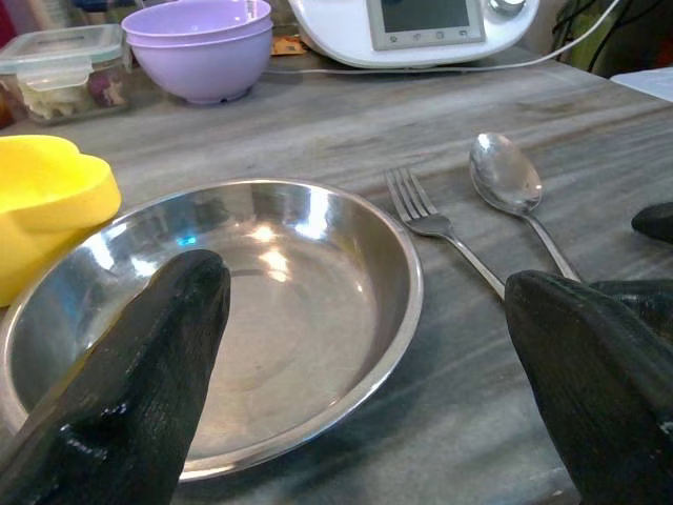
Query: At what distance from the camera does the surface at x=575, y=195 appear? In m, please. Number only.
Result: 0.270
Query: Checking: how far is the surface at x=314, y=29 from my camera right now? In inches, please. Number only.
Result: 17.0
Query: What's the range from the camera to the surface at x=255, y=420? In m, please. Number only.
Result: 0.156
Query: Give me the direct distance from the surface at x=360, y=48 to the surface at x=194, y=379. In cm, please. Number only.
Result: 42.9
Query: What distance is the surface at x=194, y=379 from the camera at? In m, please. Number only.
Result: 0.079
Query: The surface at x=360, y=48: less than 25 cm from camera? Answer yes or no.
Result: No.
